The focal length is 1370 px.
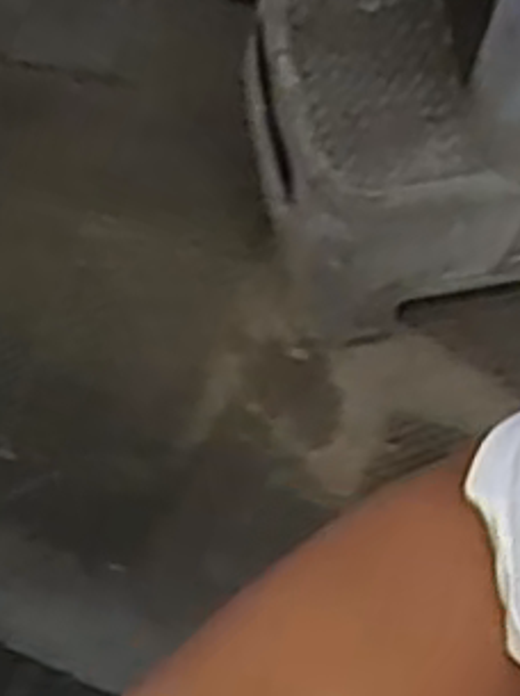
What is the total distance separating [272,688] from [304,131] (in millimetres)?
1056

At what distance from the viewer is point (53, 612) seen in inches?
62.29

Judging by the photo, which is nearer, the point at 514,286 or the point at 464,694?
the point at 464,694

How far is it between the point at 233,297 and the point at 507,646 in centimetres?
129.8

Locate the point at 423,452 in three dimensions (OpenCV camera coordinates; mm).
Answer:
(187, 121, 1566)

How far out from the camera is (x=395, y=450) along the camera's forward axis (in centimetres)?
159.1

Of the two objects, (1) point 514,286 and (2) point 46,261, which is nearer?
(1) point 514,286

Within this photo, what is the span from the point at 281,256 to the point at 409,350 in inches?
8.16

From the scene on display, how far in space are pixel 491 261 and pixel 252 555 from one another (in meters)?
0.435

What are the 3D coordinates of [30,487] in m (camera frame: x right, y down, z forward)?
(-0.272, 0.165, 1.620)

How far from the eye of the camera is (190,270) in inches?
66.77

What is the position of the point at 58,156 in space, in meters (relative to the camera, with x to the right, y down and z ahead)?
(-0.258, -0.244, 1.752)

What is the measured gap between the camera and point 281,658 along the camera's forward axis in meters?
0.373

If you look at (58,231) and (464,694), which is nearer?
(464,694)

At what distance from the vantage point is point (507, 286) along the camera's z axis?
1.561 m

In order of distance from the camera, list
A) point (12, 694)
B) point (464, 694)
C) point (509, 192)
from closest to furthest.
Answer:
point (464, 694)
point (509, 192)
point (12, 694)

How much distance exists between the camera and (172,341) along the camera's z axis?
1671 millimetres

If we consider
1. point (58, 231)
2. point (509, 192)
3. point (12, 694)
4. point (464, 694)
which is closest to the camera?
point (464, 694)

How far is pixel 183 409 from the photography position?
164.8cm

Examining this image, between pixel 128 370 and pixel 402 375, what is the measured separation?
0.331 metres

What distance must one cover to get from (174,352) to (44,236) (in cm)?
27.1

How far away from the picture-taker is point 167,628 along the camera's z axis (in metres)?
1.429

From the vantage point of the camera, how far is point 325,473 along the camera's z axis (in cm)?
160.6
